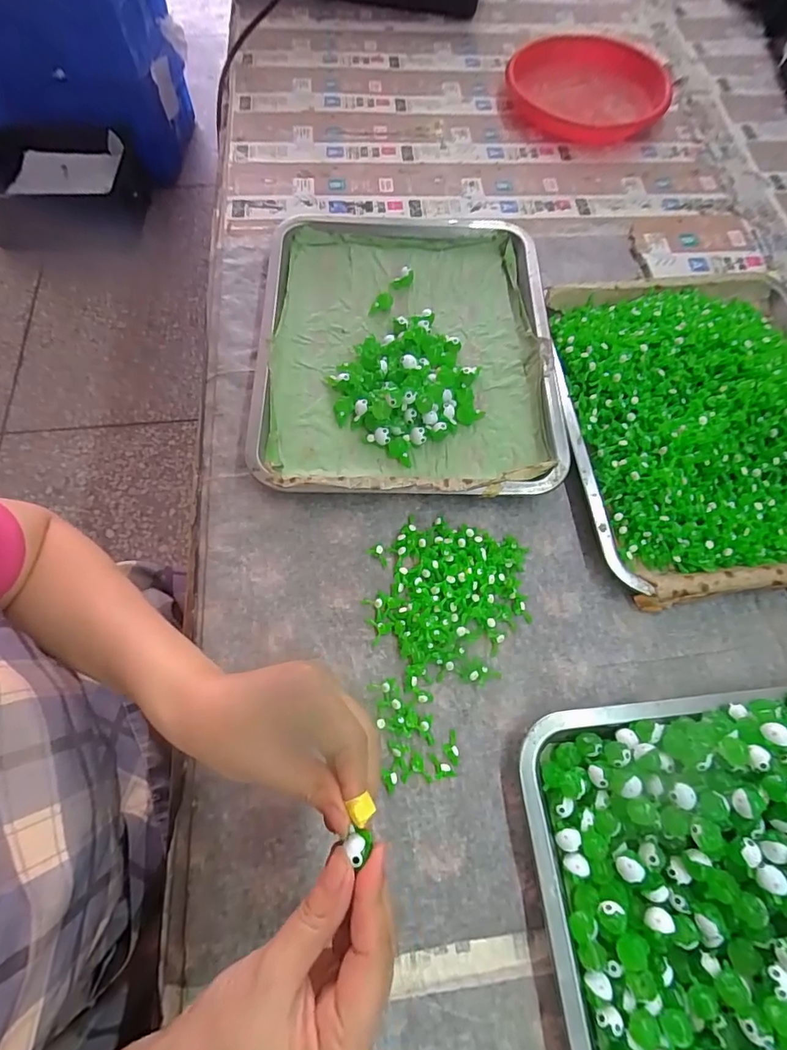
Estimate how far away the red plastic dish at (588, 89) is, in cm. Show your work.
Opposite edges: (506, 89), (673, 89)
Physical span ~ 20.5 cm
Span in pixels = 673 - 506 = 167 px
Focal length ~ 490 px
Distance from the camera = focal length * physical span / span in pixels = 490 * 20.5 / 167 = 60.1 cm
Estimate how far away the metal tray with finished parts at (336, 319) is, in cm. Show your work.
Opposite edges: (246, 430), (566, 430)
Physical span ~ 29.3 cm
Span in pixels = 566 - 246 = 320 px
Distance from the camera = focal length * physical span / span in pixels = 490 * 29.3 / 320 = 44.9 cm
